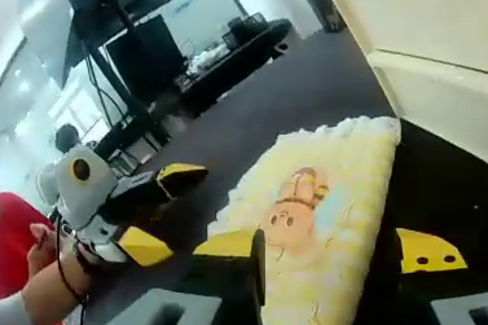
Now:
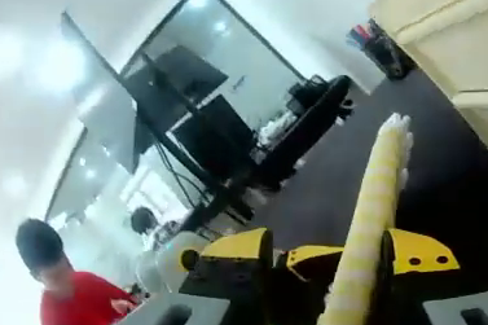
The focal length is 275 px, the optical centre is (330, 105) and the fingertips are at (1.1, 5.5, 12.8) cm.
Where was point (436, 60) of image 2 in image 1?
[358, 10]
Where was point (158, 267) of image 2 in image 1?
[56, 177]
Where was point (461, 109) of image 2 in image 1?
[374, 67]
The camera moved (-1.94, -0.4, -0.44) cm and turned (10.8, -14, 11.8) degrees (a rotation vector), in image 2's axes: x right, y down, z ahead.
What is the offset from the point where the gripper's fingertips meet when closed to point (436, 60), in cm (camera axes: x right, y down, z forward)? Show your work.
Match in image 1: (358, 10)
Lens distortion: too large to triangulate
Depth ≈ 16.2 cm
Right of the camera ≈ 6.7 cm
Down from the camera ≈ -2.9 cm
Offset = (right, down, depth) − fingertips = (6.7, -2.9, 16.2) − (1.1, 5.5, 12.8) = (5.6, -8.4, 3.4) cm
Between the fingers? no
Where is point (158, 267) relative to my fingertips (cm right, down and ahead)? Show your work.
Match in image 1: (56, 177)
Lens distortion: too large to triangulate
Depth ≈ 16.9 cm
Right of the camera ≈ -14.6 cm
Down from the camera ≈ 13.8 cm
Offset = (right, down, depth) − fingertips = (-14.6, 13.8, 16.9) − (1.1, 5.5, 12.8) = (-15.7, 8.3, 4.1) cm
Between the fingers? no
